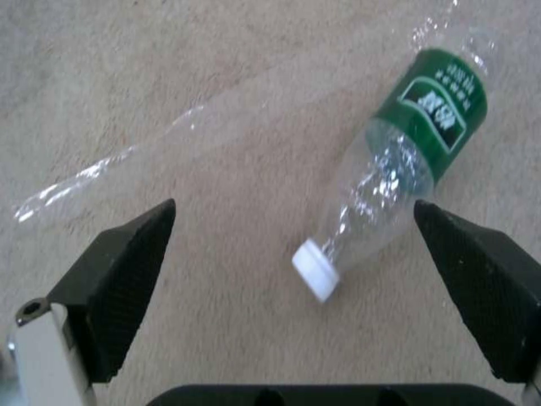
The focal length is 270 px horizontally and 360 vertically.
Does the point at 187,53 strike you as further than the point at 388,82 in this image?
Yes

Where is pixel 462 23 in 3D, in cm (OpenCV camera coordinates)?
(16.4, -11.6, 23.4)

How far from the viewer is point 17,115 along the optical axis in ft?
1.037

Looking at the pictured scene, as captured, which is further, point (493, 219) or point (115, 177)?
point (115, 177)

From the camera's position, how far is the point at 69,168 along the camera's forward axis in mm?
277

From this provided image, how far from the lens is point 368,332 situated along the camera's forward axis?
0.187 metres

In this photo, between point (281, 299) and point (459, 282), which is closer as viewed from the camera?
point (459, 282)

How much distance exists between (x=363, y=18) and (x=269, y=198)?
157 mm

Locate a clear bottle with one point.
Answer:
[406,158]

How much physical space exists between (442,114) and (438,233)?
98 millimetres

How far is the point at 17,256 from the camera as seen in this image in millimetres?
260

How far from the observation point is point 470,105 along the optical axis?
0.582 ft

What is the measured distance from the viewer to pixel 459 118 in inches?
6.95

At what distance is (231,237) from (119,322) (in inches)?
5.49

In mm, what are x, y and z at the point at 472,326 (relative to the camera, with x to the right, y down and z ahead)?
(66, 30, 89)

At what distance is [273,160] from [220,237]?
0.213ft

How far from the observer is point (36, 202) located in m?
0.274

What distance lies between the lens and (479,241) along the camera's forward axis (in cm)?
8.7
